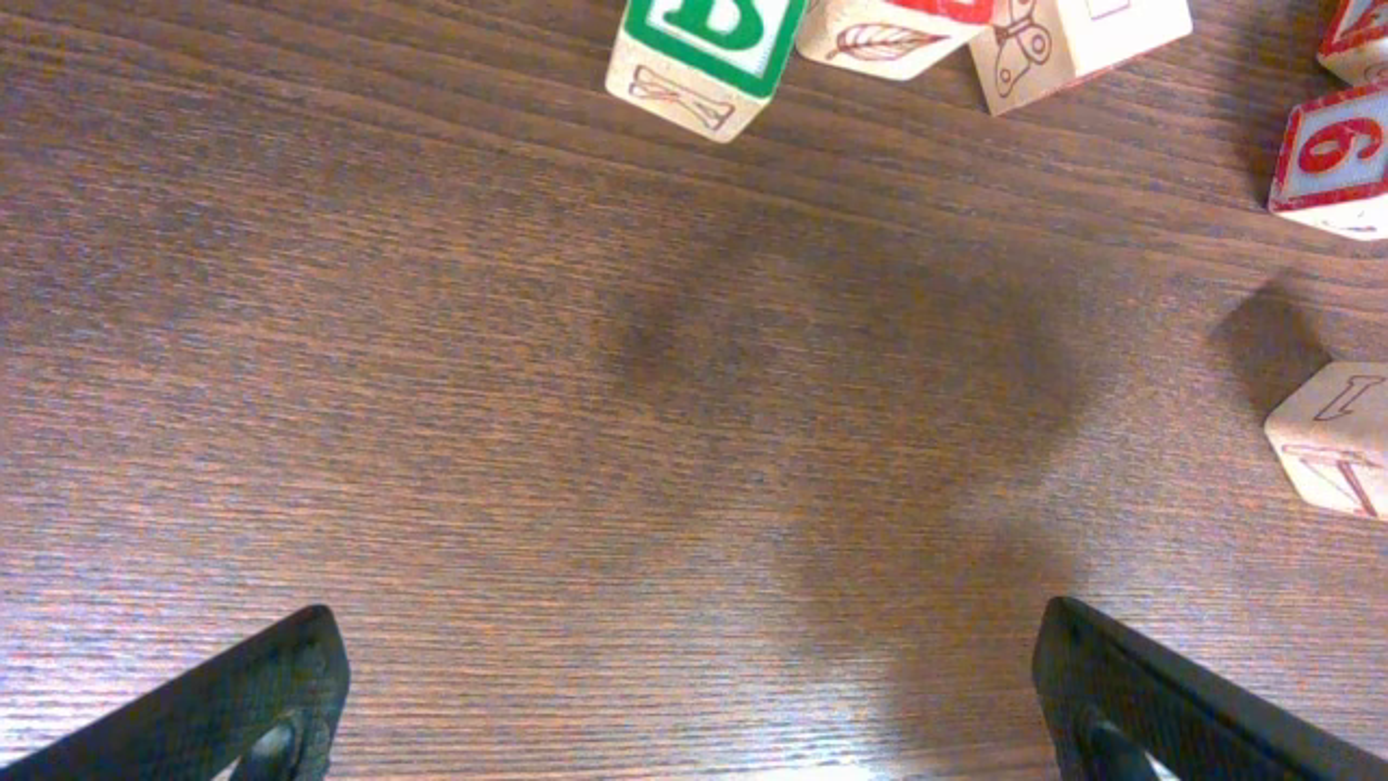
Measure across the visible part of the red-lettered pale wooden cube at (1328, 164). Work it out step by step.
Real size ≈ 3.4 cm
Opposite edges: (1328, 96), (1328, 231)
Size in pixels = 231 - 96 = 135 px
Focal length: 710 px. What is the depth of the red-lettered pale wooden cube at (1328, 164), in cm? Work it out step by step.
Distance = focal length · real size / size in pixels = 710 · 3.4 / 135 = 17.9 cm
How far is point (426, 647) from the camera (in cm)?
15.3
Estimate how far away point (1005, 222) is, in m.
0.173
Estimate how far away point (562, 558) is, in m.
0.157
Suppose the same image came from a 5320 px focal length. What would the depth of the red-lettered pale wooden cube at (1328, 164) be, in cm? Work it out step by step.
Distance = focal length · real size / size in pixels = 5320 · 3.4 / 135 = 134.0 cm
